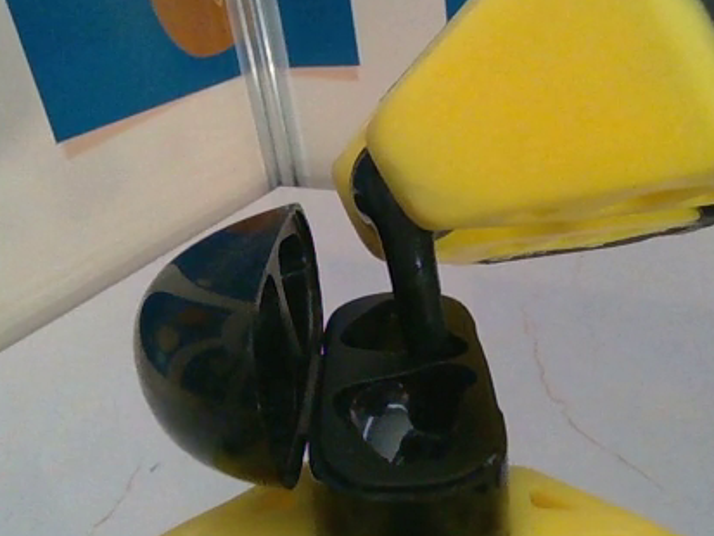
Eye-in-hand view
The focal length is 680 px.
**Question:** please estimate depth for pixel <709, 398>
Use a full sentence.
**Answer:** Looking through the camera, pixel <709, 398> is about 37.0 cm away.

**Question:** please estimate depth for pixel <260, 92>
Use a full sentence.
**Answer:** Looking through the camera, pixel <260, 92> is about 80.5 cm away.

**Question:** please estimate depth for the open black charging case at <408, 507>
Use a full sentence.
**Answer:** Looking through the camera, the open black charging case at <408, 507> is about 6.2 cm away.

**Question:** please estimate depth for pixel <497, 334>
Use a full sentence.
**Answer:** Looking through the camera, pixel <497, 334> is about 46.5 cm away.

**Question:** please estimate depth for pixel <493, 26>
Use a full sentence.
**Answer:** Looking through the camera, pixel <493, 26> is about 6.8 cm away.

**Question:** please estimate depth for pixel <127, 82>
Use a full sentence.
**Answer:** Looking through the camera, pixel <127, 82> is about 66.4 cm away.

